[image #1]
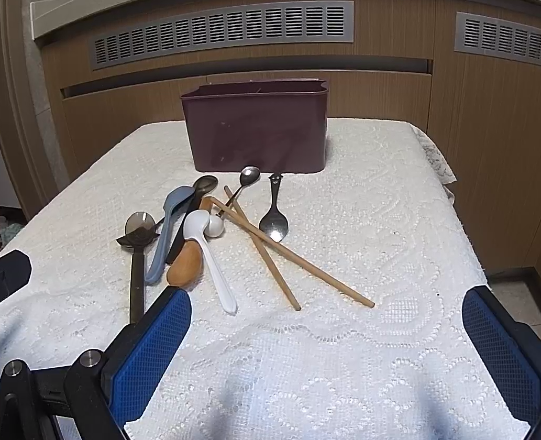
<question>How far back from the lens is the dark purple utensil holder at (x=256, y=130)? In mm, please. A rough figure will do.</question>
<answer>383</answer>
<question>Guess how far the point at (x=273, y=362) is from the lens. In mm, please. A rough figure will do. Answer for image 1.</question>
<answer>196</answer>
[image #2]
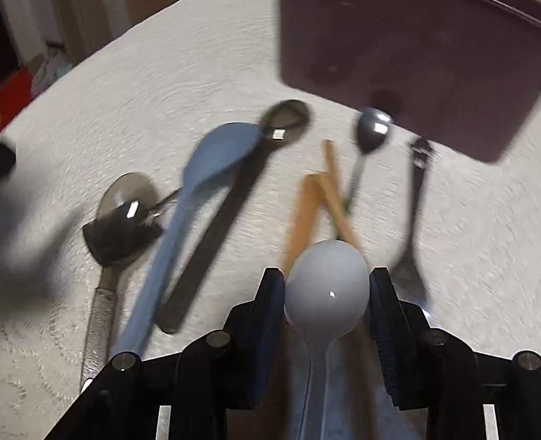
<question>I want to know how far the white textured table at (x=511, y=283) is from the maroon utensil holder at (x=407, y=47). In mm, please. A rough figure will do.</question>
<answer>144</answer>
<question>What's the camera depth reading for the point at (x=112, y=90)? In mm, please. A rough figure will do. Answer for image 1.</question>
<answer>649</answer>
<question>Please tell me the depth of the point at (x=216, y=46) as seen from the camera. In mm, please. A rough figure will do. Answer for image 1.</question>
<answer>555</answer>
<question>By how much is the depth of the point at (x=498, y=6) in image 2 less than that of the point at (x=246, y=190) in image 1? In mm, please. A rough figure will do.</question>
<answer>284</answer>
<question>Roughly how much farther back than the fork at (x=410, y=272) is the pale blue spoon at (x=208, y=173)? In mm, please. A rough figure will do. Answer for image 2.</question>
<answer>27</answer>
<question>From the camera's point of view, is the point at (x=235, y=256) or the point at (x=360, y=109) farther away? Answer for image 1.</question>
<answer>point at (x=360, y=109)</answer>
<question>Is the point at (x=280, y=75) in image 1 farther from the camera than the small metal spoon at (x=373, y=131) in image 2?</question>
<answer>Yep.</answer>
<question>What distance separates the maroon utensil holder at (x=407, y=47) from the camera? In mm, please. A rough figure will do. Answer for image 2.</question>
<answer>151</answer>
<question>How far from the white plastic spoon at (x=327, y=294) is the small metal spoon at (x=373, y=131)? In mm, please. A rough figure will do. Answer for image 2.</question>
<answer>116</answer>
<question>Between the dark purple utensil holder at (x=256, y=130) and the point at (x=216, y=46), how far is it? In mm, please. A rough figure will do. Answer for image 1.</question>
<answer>298</answer>
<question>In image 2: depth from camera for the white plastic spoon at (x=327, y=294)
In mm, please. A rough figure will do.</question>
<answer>113</answer>
